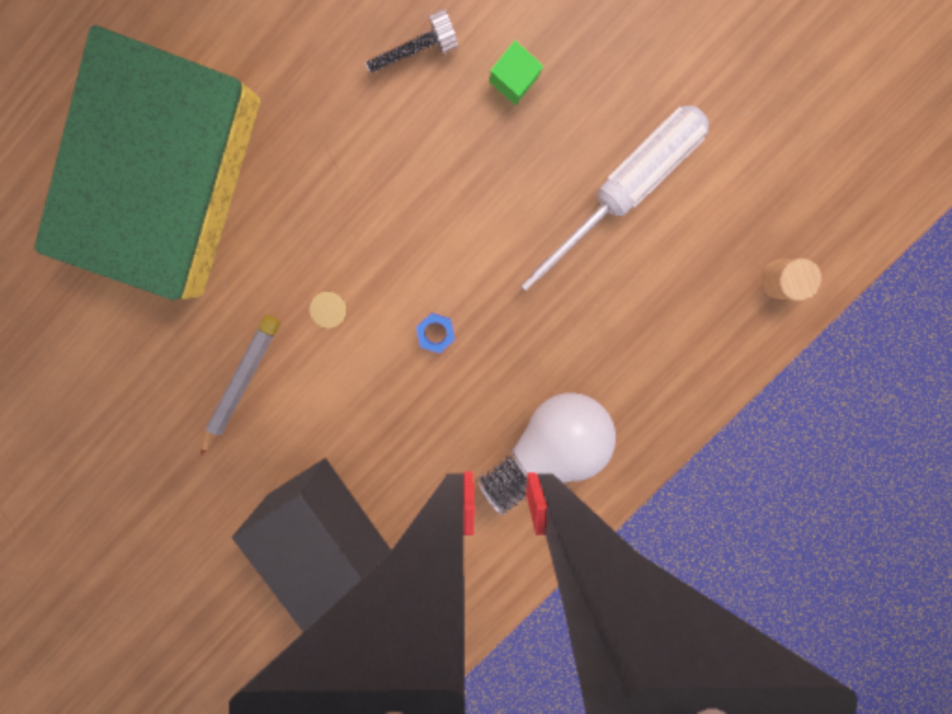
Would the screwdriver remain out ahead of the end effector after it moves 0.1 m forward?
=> Yes
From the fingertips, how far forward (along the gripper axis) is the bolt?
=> 0.185 m
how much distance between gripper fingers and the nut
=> 0.182 m
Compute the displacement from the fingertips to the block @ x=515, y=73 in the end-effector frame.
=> 0.018 m right, 0.142 m up and 0.178 m forward
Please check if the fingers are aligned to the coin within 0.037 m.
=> No
